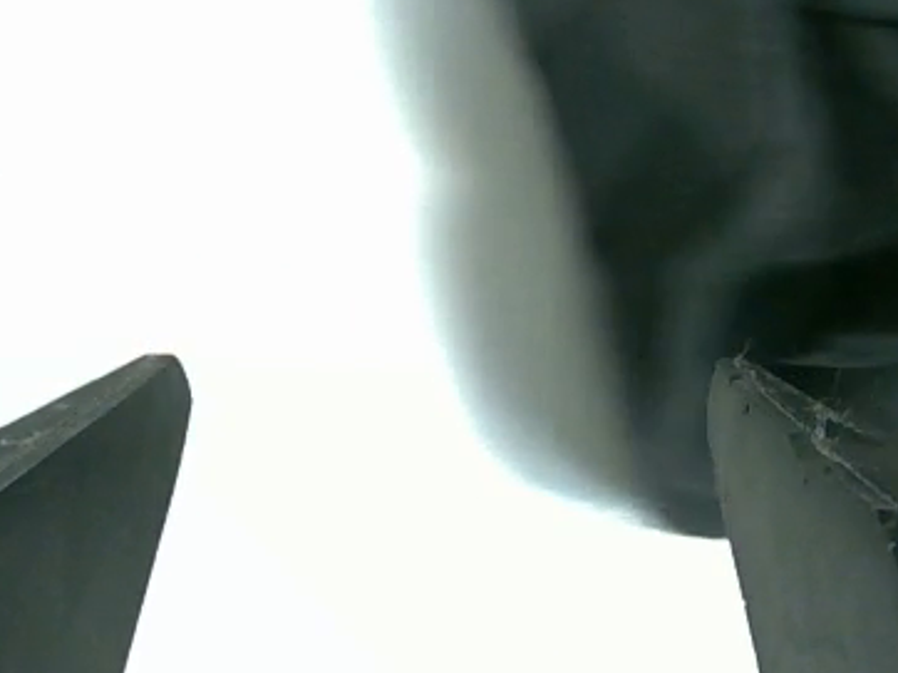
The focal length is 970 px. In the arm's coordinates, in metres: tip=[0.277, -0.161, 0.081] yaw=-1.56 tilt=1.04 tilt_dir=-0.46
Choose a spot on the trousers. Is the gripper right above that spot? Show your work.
Trousers: at (871, 60)
Going straight down, the gripper lands at: (229, 346)
Offset right in the picture: about 0.114 m
Offset up in the picture: about 0.062 m
Picture right, in the arm's axes = (cos(yaw), sin(yaw)) = (cos(-1.56), sin(-1.56)) = (0.011, -1.000)
Picture up, in the arm's axes = (-sin(yaw), cos(yaw)) = (1.000, 0.011)
Move = offset right * picture right + offset up * picture up = 0.114 * (0.011, -1.000) + 0.062 * (1.000, 0.011) = (0.063, -0.113) m
Target = tip + move = (0.277, -0.161) + (0.063, -0.113) = (0.340, -0.274) m
Length of the move = sqrt(0.063^2 + (-0.113)^2) = 0.129 m
Lined up (within 0.02 m)? 0.129 >= 0.02, so no
